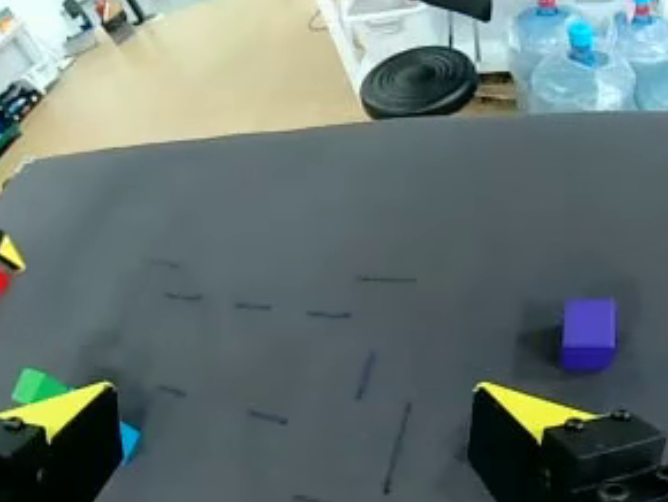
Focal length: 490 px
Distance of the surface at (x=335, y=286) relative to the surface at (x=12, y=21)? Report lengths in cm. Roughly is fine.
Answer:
460
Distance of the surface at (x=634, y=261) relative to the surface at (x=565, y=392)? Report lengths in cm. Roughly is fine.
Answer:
10
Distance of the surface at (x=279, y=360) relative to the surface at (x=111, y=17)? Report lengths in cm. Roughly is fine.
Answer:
439
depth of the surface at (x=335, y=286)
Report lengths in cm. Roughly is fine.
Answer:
36
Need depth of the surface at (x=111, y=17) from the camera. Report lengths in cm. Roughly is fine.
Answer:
364
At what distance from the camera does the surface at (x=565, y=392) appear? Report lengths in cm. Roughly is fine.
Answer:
25
